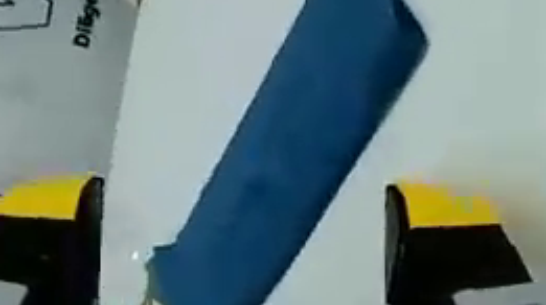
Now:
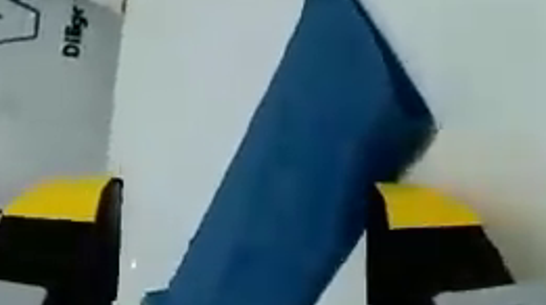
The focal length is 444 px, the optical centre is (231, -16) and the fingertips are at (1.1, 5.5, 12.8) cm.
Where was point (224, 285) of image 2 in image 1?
[232, 220]
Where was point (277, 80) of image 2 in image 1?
[294, 32]
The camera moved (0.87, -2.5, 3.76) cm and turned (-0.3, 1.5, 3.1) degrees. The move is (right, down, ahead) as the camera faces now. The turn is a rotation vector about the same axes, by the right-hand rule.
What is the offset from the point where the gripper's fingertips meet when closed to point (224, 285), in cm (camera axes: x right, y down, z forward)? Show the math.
In image 1: (232, 220)
Lens distortion: too large to triangulate
Depth ≈ 21.6 cm
Right of the camera ≈ -0.4 cm
Down from the camera ≈ 17.6 cm
Offset = (right, down, depth) - fingertips = (-0.4, 17.6, 21.6) - (1.1, 5.5, 12.8) = (-1.5, 12.1, 8.8) cm
Is that point where the fingertips would close? no
